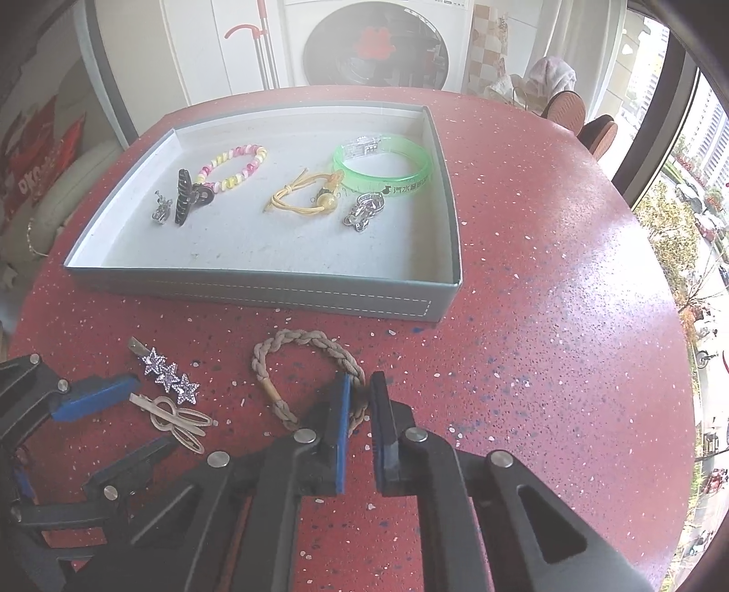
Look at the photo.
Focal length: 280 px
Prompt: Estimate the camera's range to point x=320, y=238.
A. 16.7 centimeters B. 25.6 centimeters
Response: A

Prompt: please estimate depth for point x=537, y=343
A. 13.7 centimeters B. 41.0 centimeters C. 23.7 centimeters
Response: A

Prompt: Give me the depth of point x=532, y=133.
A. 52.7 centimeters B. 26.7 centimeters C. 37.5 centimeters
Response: B

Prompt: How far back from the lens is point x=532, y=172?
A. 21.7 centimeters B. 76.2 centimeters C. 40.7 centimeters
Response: A

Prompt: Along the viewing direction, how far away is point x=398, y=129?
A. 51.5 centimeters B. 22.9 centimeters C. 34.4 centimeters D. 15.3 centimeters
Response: B

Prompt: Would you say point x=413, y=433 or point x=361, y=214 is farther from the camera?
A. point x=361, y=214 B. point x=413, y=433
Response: A

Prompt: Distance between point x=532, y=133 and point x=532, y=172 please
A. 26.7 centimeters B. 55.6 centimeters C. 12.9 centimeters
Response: C

